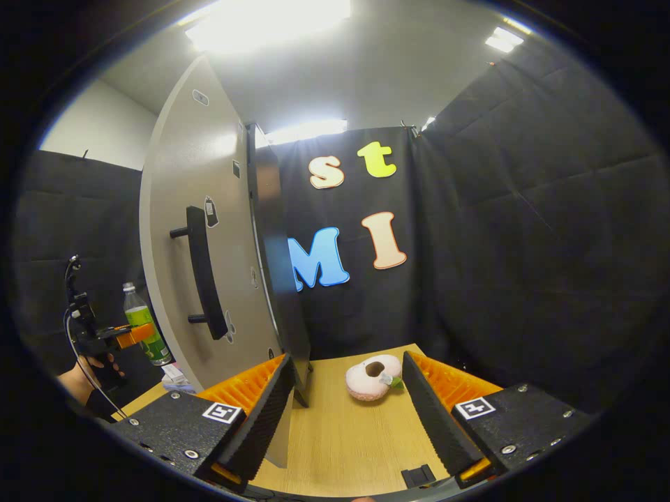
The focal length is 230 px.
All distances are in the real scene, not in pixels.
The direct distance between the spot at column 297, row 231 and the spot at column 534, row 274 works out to 1.018 m.
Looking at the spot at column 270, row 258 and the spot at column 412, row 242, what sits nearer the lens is the spot at column 270, row 258.
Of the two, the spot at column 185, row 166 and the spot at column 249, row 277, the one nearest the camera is the spot at column 185, row 166.
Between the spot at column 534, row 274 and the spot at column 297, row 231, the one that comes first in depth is the spot at column 534, row 274.
